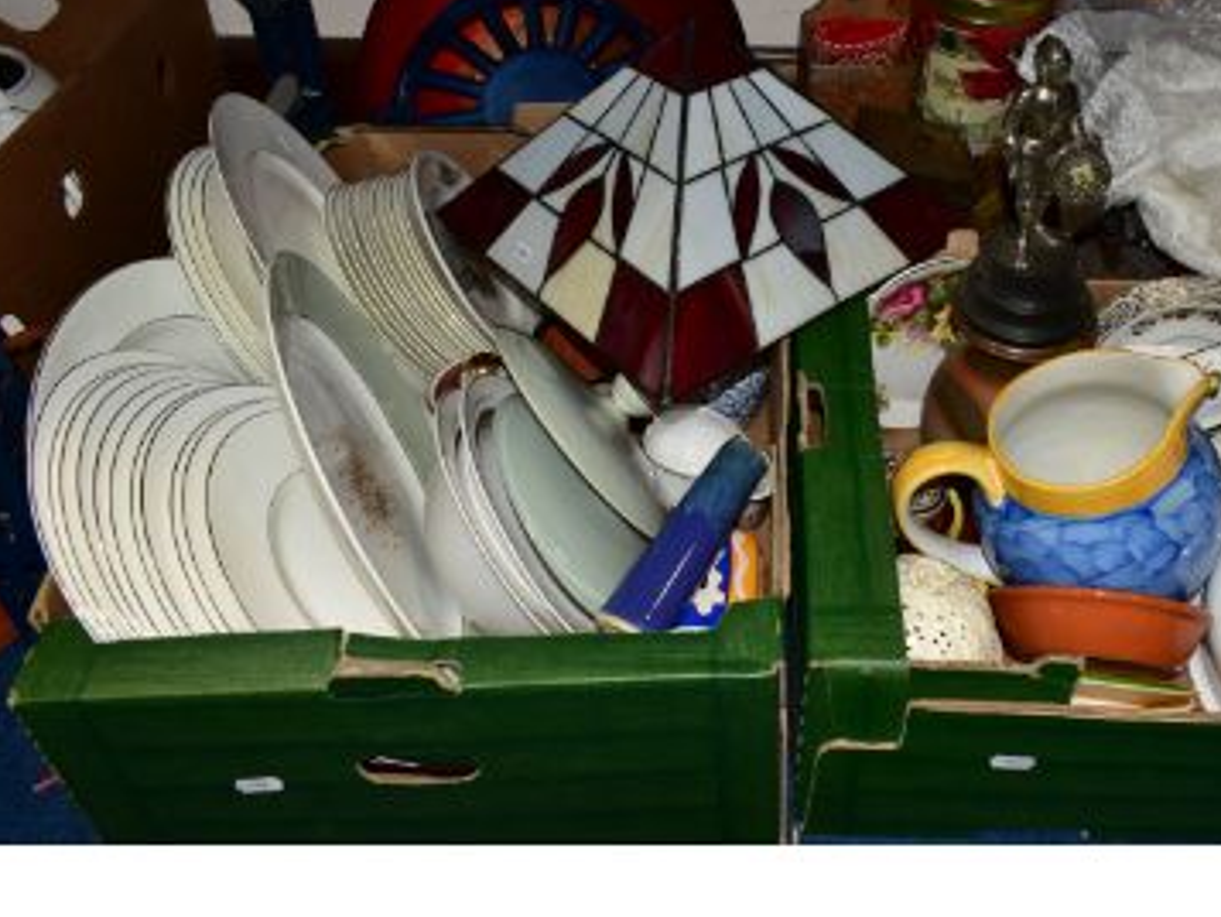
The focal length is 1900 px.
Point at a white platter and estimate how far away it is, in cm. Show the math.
Pixel: (360, 439)
Endpoints: (292, 254), (432, 634)
Span in the image = √((432 − 292)² + (634 − 254)²) = 405 px
Physical span ≈ 22.9 cm
Distance = focal length × physical span / span in the image = 1900 × 22.9 / 405 = 107.4 cm
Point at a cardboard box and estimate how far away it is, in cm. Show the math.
Pixel: (429, 706)
Endpoints: (32, 733), (778, 686)
Span in the image = √((778 − 32)² + (733 − 686)²) = 747 px
Physical span ≈ 38.9 cm
Distance = focal length × physical span / span in the image = 1900 × 38.9 / 747 = 98.9 cm
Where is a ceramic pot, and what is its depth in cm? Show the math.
Pixel: (1085, 480)
Endpoints: (894, 504), (1219, 463)
Span in the image = √((1219 − 894)² + (504 − 463)²) = 328 px
Physical span ≈ 17.8 cm
Distance = focal length × physical span / span in the image = 1900 × 17.8 / 328 = 103.1 cm
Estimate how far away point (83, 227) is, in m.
1.27
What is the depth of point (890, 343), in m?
1.24
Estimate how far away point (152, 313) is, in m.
1.21
